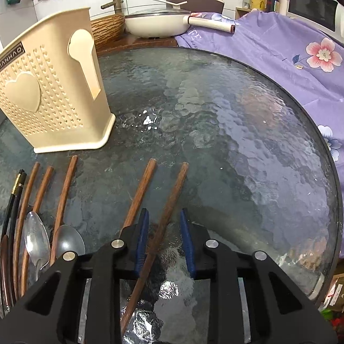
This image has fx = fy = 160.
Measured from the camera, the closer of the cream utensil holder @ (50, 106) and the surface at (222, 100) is the cream utensil holder @ (50, 106).
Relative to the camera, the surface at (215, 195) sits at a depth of 5.8 inches.
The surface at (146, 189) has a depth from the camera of 5.9 inches.
